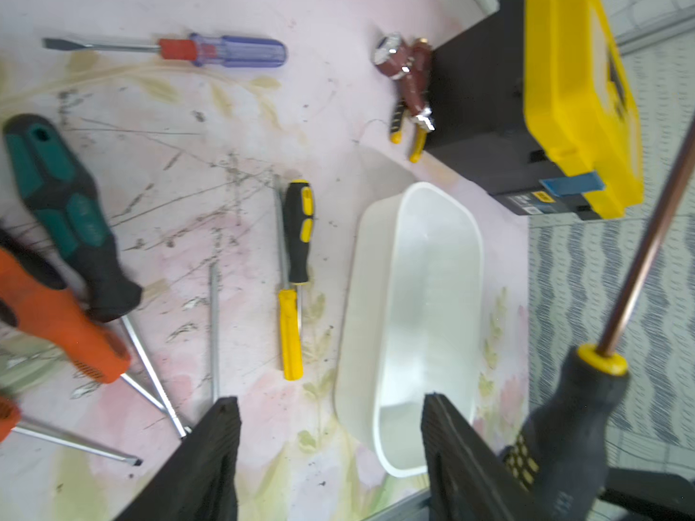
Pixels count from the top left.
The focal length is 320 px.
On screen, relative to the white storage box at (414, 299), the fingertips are lower.
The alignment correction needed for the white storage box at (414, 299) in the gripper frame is 4.1 in to the right and 6.2 in down.
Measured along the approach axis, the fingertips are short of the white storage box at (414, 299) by 10.1 in.
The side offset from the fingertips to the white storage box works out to 4.1 in to the right.
